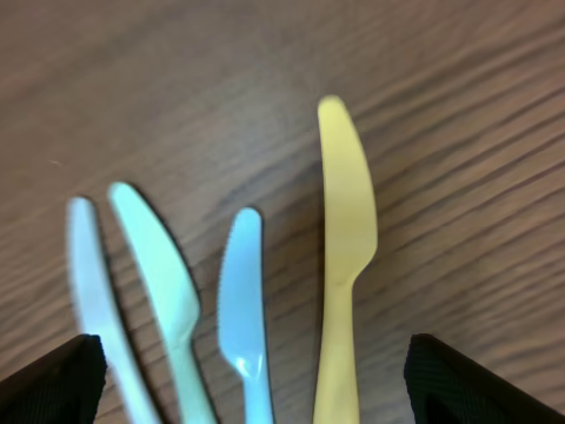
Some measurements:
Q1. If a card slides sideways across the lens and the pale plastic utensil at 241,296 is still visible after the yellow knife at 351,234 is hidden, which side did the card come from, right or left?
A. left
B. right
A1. B

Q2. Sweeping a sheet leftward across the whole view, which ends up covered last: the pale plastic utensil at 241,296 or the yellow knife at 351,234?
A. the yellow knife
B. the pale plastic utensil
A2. B

